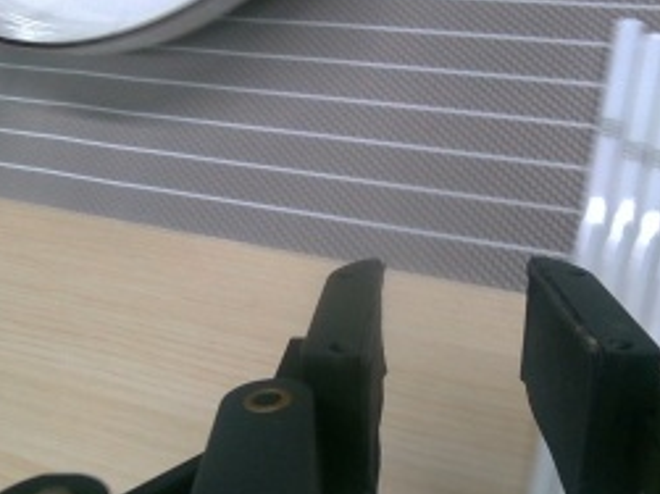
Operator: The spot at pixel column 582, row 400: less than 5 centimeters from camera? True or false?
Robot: False.
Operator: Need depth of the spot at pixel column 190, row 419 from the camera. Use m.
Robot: Approx. 0.178 meters.
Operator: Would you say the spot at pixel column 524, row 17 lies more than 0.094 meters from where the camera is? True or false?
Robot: True.
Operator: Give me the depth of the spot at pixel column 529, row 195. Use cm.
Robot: Approx. 15.8 centimeters.
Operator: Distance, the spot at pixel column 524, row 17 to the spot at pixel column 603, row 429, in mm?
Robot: Approx. 141 millimeters.
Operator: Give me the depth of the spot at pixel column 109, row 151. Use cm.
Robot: Approx. 21.2 centimeters.
